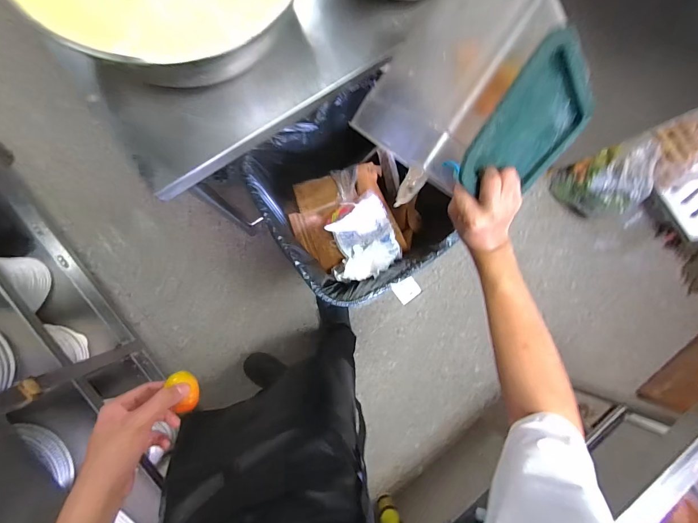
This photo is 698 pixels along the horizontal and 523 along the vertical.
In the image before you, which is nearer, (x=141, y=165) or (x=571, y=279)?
(x=141, y=165)

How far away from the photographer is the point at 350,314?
136.9cm

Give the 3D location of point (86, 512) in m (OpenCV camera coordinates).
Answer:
(-0.250, 0.239, 0.312)

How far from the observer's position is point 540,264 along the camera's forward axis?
5.012 feet

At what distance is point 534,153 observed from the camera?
455 mm

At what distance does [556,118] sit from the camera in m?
0.433

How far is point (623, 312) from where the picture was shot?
149.0cm

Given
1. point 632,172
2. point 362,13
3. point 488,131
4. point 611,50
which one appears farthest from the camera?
point 632,172

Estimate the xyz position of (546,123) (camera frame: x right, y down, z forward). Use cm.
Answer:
(25.8, -17.9, 42.9)

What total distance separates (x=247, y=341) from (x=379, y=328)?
0.549 m

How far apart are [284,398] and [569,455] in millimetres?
629

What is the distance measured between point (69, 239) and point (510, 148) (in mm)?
1571

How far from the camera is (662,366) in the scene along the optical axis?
1448 millimetres

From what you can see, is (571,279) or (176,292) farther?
(571,279)

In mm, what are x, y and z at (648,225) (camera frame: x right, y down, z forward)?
(1412, -168, 1549)

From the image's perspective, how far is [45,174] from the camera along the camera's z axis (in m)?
1.227

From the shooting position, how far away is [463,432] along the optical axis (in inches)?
54.72

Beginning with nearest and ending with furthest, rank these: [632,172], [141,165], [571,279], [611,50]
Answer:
[141,165] → [611,50] → [632,172] → [571,279]

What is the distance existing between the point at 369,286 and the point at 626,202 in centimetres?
123.1

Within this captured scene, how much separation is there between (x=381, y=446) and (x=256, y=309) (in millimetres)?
774

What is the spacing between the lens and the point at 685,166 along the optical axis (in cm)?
137.1

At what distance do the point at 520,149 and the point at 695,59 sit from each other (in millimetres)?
974
